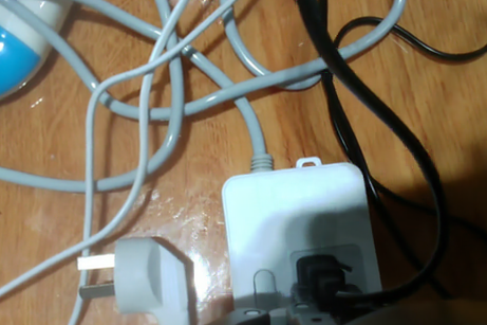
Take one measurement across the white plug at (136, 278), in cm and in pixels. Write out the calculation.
Actual span ≈ 5.3 cm
Opposite edges: (94, 255), (188, 307)
Span in pixels = √((188 − 94)² + (307 − 255)²) = 107 px
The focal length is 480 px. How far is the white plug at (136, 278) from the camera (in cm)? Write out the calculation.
Distance from the camera = focal length × actual span ÷ span in pixels = 480 × 5.3 ÷ 107 = 23.8 cm
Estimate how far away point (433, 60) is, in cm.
27.3
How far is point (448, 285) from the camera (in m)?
0.25
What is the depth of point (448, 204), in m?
0.26
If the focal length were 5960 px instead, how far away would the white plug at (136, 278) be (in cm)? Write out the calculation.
Distance from the camera = focal length × actual span ÷ span in pixels = 5960 × 5.3 ÷ 107 = 295.2 cm
